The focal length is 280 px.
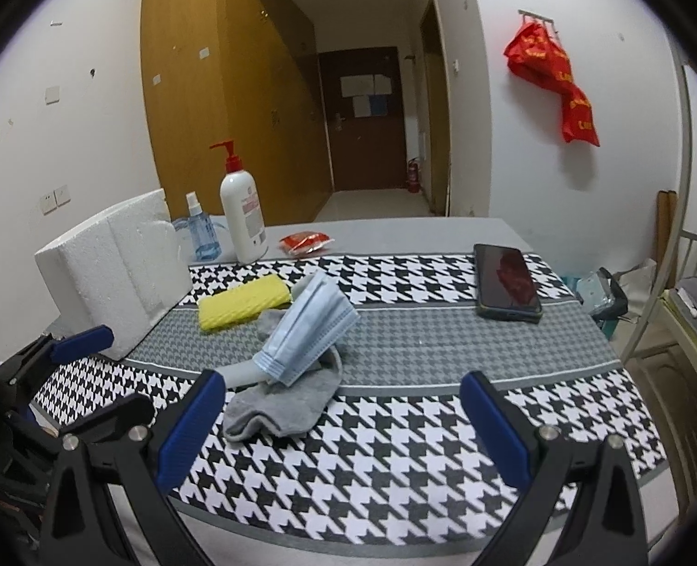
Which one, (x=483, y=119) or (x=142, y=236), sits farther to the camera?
(x=483, y=119)

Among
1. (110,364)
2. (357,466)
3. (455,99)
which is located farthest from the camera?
(455,99)

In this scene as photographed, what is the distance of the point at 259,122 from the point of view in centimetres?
154.6

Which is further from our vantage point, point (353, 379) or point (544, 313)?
point (544, 313)

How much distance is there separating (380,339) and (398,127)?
375.3 cm

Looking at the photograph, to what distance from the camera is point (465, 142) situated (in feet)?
4.685

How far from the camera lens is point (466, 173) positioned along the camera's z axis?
4.918 feet

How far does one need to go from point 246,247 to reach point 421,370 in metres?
0.321

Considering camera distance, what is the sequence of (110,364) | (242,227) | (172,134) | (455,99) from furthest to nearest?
(455,99), (172,134), (242,227), (110,364)

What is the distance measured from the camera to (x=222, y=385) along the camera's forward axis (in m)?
0.102

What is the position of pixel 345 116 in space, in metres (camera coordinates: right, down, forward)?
(-0.026, -2.216, 3.289)

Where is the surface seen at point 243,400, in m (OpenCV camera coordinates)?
(-0.082, 0.093, 0.198)

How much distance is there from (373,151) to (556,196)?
9.406ft

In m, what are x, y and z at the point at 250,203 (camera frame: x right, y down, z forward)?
(-0.150, -0.124, 0.407)

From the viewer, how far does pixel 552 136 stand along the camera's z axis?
93.2 cm

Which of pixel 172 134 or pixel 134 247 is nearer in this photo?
pixel 134 247

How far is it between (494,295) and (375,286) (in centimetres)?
14.2

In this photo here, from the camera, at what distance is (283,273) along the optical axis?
1.298 ft

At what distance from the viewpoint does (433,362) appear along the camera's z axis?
23.2 centimetres

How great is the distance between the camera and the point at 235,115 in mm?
1265

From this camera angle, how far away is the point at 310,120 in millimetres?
2703

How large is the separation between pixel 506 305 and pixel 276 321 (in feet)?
0.757

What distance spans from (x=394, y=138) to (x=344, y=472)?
3878 millimetres
